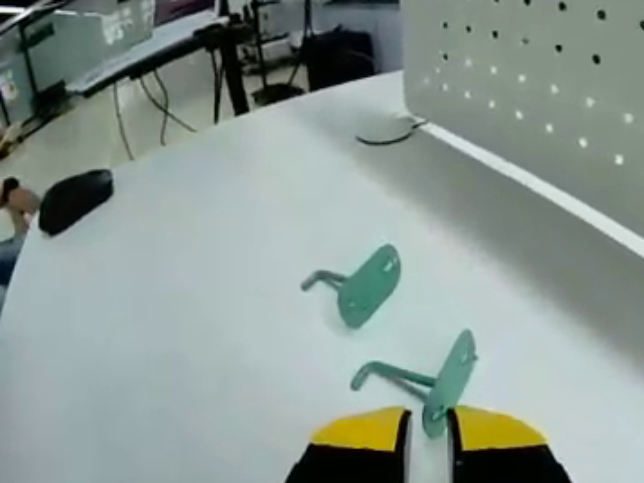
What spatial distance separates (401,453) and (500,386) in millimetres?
77

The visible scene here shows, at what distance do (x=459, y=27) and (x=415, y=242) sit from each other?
0.161 m

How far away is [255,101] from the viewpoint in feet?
10.106

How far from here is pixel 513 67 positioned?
0.659ft

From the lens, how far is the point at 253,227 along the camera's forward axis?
0.832 ft

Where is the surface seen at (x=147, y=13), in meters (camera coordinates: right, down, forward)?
(-2.892, -3.245, 4.553)

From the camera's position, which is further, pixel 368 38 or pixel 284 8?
pixel 284 8

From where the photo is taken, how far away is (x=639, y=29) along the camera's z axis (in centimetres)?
11.1

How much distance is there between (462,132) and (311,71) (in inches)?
98.04

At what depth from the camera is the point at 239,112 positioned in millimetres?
771

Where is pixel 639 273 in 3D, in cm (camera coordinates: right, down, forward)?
(16.6, 1.9, 15.1)

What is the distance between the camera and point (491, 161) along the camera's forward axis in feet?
0.864

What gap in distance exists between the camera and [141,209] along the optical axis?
313 mm

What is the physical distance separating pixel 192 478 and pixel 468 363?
0.407 feet

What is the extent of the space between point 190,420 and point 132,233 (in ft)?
0.601

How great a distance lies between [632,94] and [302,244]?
20.4cm

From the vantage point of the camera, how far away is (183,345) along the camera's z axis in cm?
18.6

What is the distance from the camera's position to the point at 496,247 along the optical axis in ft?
0.634

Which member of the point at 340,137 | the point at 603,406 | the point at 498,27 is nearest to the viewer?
the point at 603,406

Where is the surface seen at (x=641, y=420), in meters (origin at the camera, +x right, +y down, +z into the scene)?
(0.118, 0.074, 0.097)

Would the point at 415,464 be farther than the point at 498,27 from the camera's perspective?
No

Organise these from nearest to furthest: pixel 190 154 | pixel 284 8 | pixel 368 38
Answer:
pixel 190 154, pixel 368 38, pixel 284 8

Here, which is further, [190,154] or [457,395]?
[190,154]
